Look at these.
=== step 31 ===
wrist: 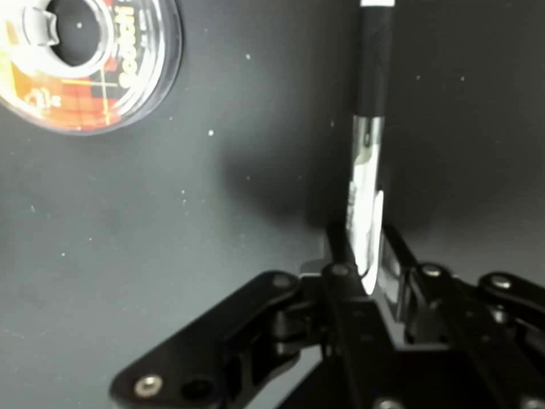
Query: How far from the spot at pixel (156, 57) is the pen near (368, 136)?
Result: 7.7 cm
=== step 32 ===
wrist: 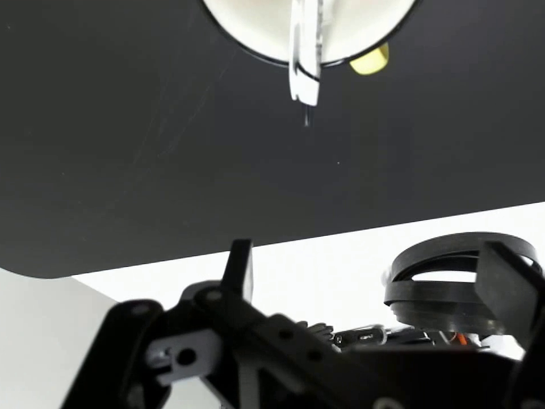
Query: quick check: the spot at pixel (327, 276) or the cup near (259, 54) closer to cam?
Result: the cup near (259, 54)
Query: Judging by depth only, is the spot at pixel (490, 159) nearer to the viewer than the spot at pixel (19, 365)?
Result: yes
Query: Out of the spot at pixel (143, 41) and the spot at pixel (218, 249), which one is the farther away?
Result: the spot at pixel (218, 249)
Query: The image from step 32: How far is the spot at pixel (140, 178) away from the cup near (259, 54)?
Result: 26.9 cm
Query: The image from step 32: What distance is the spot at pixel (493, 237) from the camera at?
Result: 48.7 cm
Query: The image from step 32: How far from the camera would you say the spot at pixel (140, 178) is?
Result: 42.8 cm
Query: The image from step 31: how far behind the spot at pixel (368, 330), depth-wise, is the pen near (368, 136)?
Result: 5.8 cm
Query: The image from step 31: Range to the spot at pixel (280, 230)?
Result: 17.1 cm
